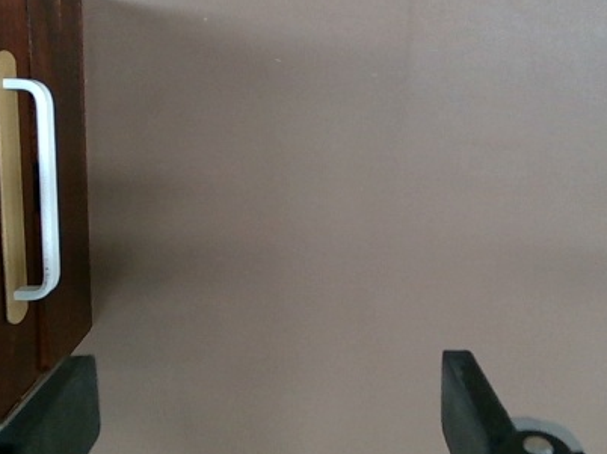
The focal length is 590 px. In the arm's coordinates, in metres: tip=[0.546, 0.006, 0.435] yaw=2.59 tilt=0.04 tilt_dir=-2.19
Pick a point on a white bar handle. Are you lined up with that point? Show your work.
White bar handle: pixel (41, 94)
Going straight down, the gripper lands at: (294, 143)
Offset right in the picture ≈ -0.188 m
Offset up in the picture ≈ 0.058 m
Picture right, in the arm's axes = (cos(yaw), sin(yaw)) = (cos(2.59), sin(2.59)) = (-0.852, 0.524)
Picture up, in the arm's axes = (-sin(yaw), cos(yaw)) = (-0.524, -0.852)
Move = offset right · picture right + offset up · picture up = -0.188 · (-0.852, 0.524) + 0.058 · (-0.524, -0.852) = (0.130, -0.148) m
New position = tip + move = (0.546, 0.006) + (0.130, -0.148) = (0.676, -0.142) m
Distance to move = √(0.130² + (-0.148)²) = 0.197 m
Lined up (within 0.02 m)? 0.197 ≥ 0.02, so no
